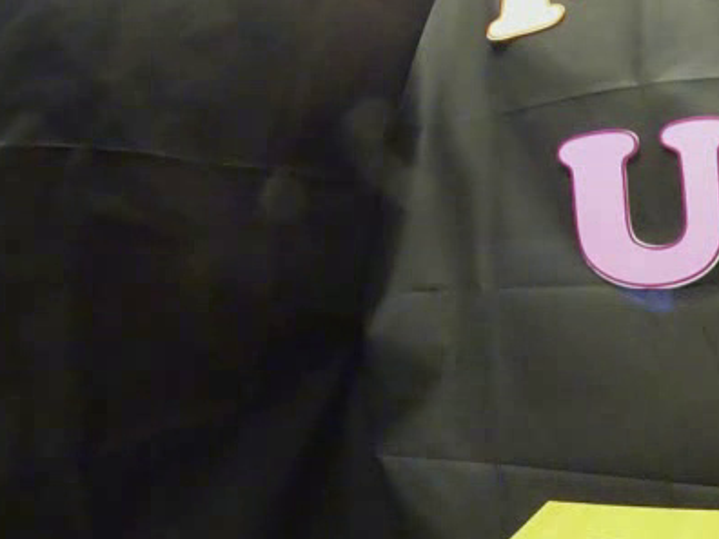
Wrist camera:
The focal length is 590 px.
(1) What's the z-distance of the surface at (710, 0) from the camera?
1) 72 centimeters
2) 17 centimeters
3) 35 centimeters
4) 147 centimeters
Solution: 1
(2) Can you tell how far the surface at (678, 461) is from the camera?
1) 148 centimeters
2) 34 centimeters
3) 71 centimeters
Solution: 3
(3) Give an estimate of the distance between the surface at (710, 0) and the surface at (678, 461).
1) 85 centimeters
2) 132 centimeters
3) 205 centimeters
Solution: 1
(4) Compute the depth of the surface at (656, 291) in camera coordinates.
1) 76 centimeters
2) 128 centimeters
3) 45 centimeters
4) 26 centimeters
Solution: 1
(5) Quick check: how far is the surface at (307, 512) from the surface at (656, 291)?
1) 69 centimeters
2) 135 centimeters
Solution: 1
